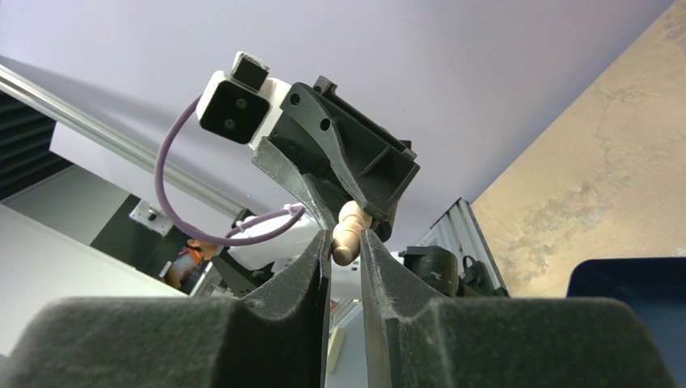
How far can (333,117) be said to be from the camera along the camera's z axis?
225mm

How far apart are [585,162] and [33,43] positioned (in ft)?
3.14

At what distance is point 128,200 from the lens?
3.528 feet

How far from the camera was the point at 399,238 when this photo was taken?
2.651ft

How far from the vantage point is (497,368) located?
0.098 ft

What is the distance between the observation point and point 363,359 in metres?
0.73

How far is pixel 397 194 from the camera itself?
0.20m

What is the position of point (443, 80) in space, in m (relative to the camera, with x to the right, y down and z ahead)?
(0.165, -0.210, 0.616)

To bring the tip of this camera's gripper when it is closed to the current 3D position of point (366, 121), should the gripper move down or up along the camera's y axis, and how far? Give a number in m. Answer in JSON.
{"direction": "up", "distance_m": 0.067}

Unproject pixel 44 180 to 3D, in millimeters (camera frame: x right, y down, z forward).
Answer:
(-2857, -179, 3254)

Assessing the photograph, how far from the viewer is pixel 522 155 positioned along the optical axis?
2.086ft

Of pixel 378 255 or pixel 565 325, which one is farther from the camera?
pixel 378 255

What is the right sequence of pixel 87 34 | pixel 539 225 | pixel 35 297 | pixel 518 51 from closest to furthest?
pixel 539 225, pixel 518 51, pixel 87 34, pixel 35 297

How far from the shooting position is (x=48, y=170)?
10.796ft

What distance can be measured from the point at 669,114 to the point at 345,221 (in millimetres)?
479

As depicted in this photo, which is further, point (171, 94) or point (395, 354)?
point (171, 94)

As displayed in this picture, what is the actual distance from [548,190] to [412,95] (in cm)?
27.6

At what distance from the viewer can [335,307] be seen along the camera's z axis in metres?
1.04

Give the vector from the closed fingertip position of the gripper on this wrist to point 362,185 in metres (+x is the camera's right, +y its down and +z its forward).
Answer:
(0.008, -0.022, 0.030)

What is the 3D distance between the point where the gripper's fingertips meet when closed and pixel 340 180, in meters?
0.04

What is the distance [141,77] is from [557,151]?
0.75 meters

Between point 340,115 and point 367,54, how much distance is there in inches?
16.87

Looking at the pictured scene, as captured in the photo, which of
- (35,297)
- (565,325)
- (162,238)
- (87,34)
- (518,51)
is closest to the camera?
(565,325)

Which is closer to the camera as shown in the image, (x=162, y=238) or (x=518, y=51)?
(x=518, y=51)

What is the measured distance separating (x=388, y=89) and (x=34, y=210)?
3.76 metres

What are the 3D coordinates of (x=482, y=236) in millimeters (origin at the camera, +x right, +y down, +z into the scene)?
(233, 64, 614)

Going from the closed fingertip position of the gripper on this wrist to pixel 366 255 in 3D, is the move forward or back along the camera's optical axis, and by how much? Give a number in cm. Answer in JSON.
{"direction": "back", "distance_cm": 3.8}
